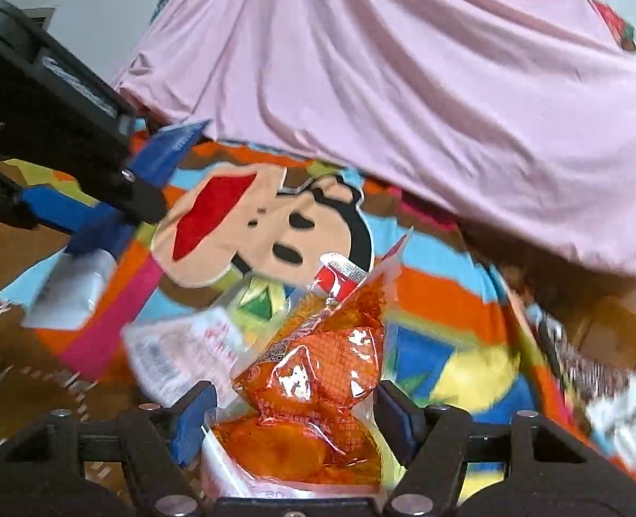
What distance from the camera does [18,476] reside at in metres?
0.048

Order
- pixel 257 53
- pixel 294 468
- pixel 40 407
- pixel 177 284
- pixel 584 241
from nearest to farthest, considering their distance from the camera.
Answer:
pixel 294 468 < pixel 40 407 < pixel 177 284 < pixel 584 241 < pixel 257 53

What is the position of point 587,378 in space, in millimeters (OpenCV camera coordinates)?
(395, 163, 470)

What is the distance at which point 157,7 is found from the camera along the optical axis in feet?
3.306

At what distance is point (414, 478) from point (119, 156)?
0.412ft

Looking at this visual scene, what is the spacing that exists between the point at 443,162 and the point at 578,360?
418 mm

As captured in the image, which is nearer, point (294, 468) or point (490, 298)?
point (294, 468)

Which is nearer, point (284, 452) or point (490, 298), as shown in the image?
point (284, 452)

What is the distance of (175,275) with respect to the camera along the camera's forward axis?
1.399 feet

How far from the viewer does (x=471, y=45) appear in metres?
0.708

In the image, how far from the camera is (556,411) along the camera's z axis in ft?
1.229

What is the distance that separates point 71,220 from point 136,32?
1.202 metres

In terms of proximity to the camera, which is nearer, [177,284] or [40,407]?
[40,407]

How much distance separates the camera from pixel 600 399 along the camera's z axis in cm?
41.9

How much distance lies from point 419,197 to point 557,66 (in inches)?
16.25

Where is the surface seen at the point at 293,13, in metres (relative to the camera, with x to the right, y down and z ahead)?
(-0.051, -0.598, 0.846)

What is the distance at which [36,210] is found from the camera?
0.493 ft

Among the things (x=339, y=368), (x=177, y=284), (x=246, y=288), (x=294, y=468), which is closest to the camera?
(x=294, y=468)

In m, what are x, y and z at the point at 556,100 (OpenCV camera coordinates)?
(0.458, -0.310, 0.631)

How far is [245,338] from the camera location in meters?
0.397

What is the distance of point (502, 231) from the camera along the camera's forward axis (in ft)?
2.386

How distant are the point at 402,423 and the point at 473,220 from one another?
661mm

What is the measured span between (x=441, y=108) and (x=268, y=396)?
725mm
